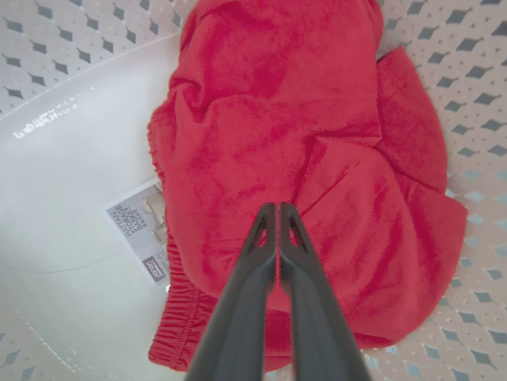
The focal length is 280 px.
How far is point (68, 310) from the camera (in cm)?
14.8
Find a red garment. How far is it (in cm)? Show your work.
Position in the image: (294, 121)
Opposite edges: (163, 185), (445, 183)
Span in pixels = sqrt((445 - 163)**2 + (185 - 183)**2) = 282 px
Actual span ~ 13.6 cm
Depth = focal length * actual span / span in pixels = 280 * 13.6 / 282 = 13.5 cm
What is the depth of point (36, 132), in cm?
13.2
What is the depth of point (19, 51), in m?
0.110
